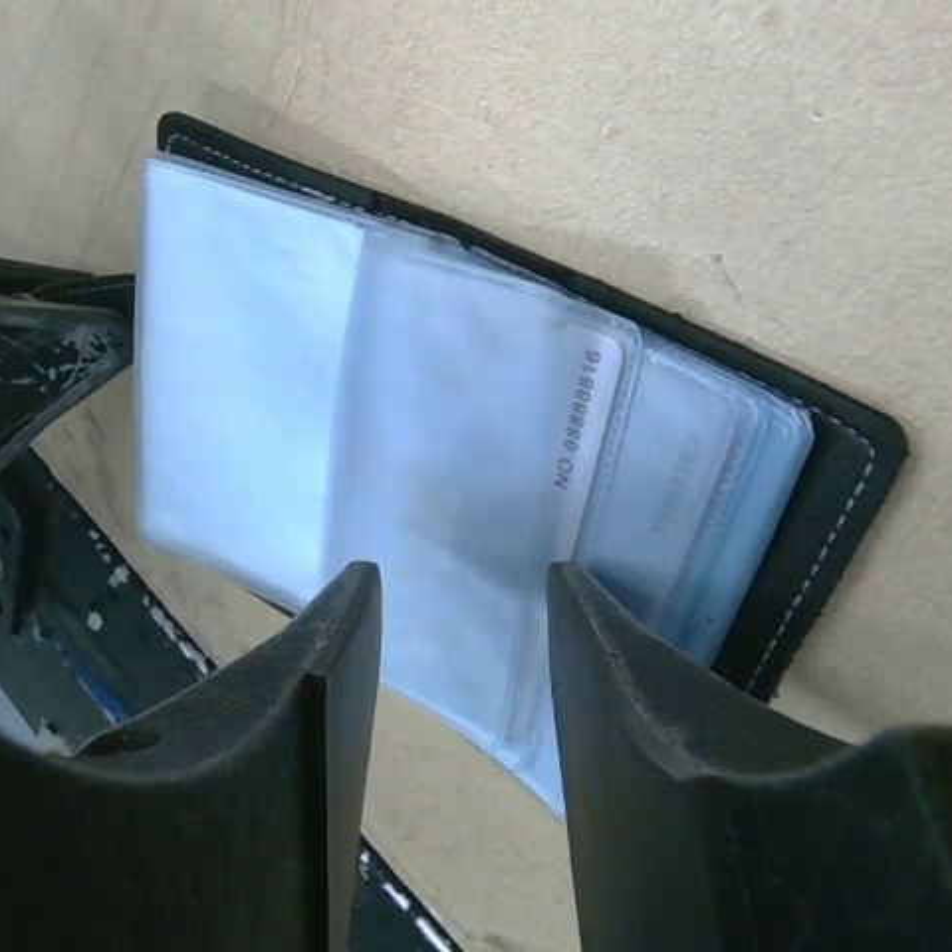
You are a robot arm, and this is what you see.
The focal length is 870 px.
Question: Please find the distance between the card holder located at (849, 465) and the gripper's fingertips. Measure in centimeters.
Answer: 6.5

